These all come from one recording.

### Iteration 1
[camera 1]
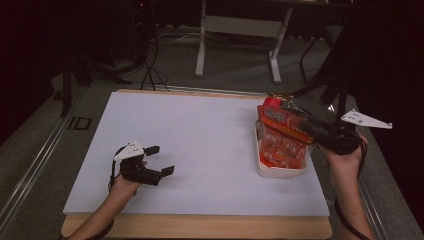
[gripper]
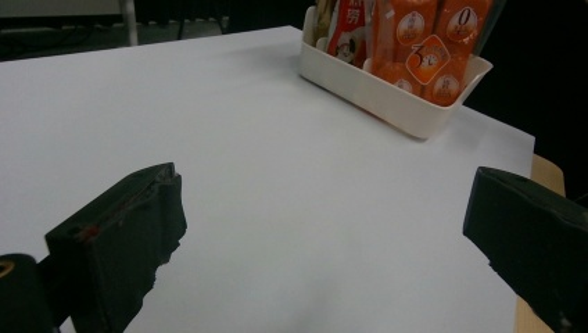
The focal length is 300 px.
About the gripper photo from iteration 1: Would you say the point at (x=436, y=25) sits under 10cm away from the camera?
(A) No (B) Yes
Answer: (A) No

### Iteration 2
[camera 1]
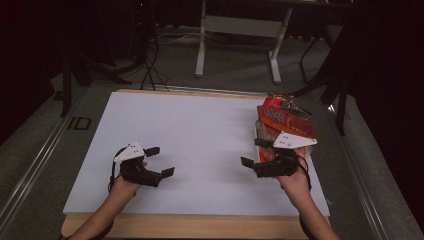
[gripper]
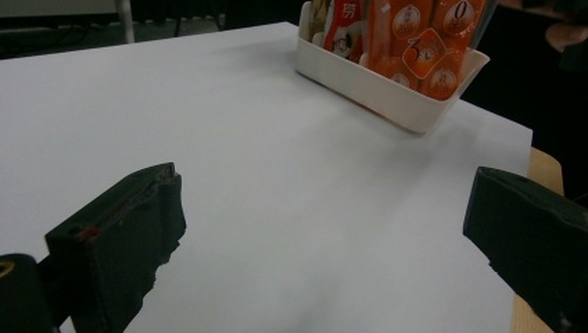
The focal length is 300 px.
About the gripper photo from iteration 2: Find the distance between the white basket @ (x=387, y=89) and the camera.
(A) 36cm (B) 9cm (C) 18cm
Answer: (A) 36cm
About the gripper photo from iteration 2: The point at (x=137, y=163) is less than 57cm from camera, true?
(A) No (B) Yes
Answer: (B) Yes
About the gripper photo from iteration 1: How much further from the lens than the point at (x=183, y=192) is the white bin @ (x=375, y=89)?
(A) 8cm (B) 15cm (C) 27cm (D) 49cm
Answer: (B) 15cm
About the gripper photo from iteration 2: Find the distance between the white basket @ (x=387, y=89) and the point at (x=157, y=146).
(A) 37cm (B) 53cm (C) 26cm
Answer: (C) 26cm
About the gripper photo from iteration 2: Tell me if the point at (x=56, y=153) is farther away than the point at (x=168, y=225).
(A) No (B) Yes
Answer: (B) Yes
